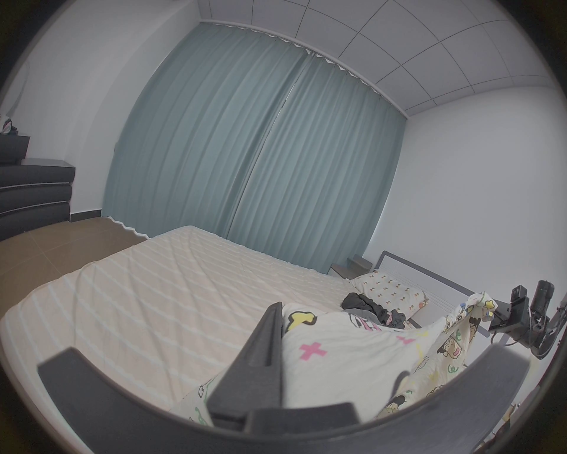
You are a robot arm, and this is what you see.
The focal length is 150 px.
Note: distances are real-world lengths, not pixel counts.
The distance of the spot at pixel (301, 101) from the spot at pixel (164, 122) is about 4.8 ft.
The distance of the spot at pixel (210, 121) from the spot at pixel (358, 144) is about 5.5 ft.
The distance of the spot at pixel (154, 229) from the spot at pixel (193, 235) is about 2.5 ft.
The spot at pixel (160, 147) appears at a camera distance of 4.0 ft.
The camera sees the spot at pixel (301, 101) at a depth of 4.5 ft.
The camera sees the spot at pixel (210, 121) at a depth of 4.1 ft.
